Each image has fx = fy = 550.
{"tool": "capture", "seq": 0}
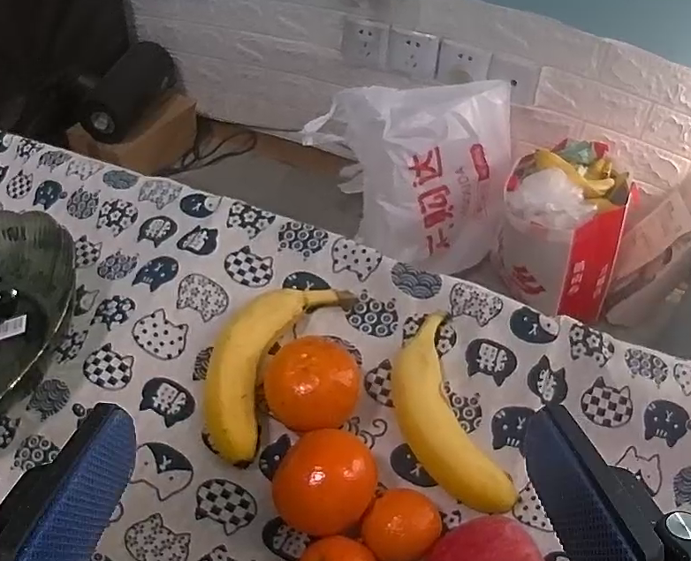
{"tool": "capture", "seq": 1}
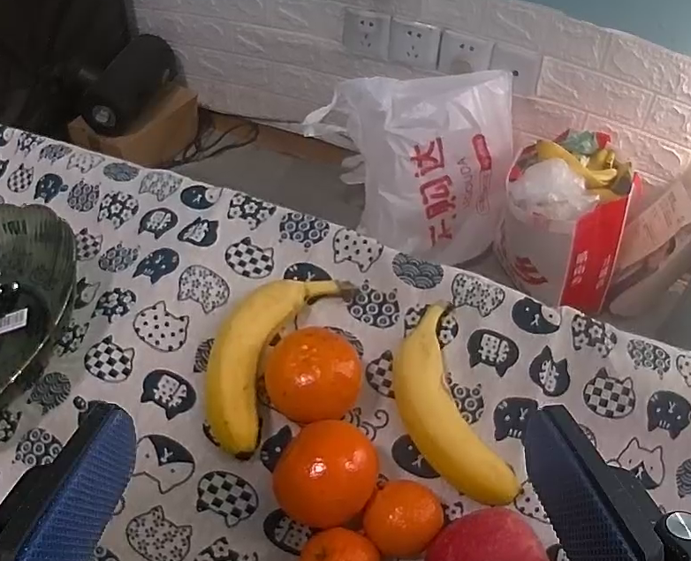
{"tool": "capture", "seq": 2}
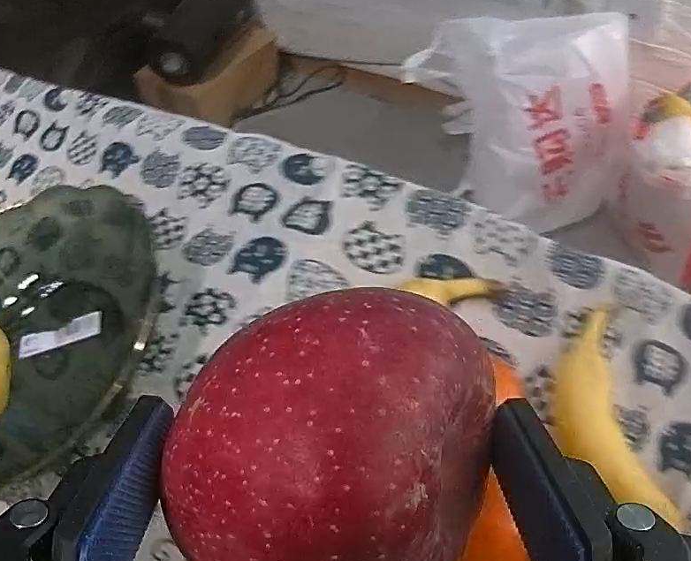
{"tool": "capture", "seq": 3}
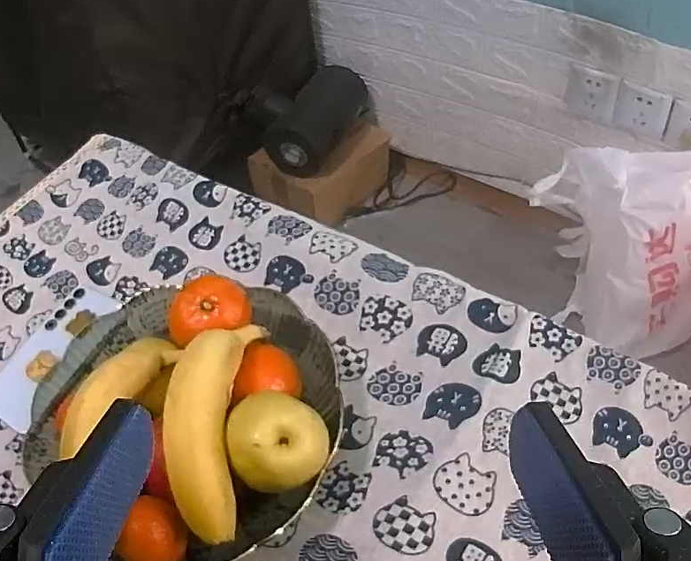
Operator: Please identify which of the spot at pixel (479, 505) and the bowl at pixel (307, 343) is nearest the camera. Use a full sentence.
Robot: Comparing the spot at pixel (479, 505) with the bowl at pixel (307, 343), the nearer to the camera is the spot at pixel (479, 505).
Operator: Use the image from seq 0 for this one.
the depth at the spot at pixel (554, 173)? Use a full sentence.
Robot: The camera is separated from the spot at pixel (554, 173) by 703mm.
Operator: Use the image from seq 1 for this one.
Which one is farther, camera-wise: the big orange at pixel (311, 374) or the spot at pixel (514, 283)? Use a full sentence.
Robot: Of the big orange at pixel (311, 374) and the spot at pixel (514, 283), the one farther from the camera is the spot at pixel (514, 283).
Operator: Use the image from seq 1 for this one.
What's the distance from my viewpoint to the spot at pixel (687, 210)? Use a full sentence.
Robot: The camera sees the spot at pixel (687, 210) at a depth of 710mm.
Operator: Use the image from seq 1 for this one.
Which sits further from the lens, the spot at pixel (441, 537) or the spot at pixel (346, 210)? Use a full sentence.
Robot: Between the spot at pixel (346, 210) and the spot at pixel (441, 537), the one lying at greater depth is the spot at pixel (346, 210).
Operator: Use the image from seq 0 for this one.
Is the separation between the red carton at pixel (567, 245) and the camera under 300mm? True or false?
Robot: false
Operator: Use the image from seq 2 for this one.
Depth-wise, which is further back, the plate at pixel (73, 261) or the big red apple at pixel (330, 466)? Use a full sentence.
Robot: Of the plate at pixel (73, 261) and the big red apple at pixel (330, 466), the one farther from the camera is the plate.
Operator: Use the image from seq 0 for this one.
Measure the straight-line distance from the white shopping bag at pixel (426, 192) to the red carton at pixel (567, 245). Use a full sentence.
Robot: The white shopping bag at pixel (426, 192) and the red carton at pixel (567, 245) are 234mm apart.
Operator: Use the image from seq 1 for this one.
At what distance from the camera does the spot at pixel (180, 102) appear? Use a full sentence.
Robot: Looking through the camera, the spot at pixel (180, 102) is about 1062mm away.
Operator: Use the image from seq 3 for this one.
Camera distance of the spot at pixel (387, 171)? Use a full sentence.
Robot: Relative to the camera, the spot at pixel (387, 171) sits at a depth of 1103mm.
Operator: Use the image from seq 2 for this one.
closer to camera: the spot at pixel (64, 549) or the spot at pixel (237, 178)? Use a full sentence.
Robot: Measured from the camera, the closer of the spot at pixel (64, 549) and the spot at pixel (237, 178) is the spot at pixel (64, 549).
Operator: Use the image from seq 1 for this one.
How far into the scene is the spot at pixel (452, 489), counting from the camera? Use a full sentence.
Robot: The estimated depth of the spot at pixel (452, 489) from the camera is 344mm.
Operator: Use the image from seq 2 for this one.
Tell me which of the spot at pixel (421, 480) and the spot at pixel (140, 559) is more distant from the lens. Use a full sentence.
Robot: Between the spot at pixel (421, 480) and the spot at pixel (140, 559), the object deeper in the scene is the spot at pixel (140, 559).
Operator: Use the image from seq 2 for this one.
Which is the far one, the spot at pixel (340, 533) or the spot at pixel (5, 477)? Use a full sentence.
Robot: Of the spot at pixel (340, 533) and the spot at pixel (5, 477), the camera is farther from the spot at pixel (5, 477).
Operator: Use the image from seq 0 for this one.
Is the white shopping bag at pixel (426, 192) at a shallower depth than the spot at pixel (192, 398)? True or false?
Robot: false
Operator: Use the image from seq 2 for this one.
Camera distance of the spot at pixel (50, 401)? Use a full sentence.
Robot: Seen from the camera, the spot at pixel (50, 401) lies at a depth of 337mm.
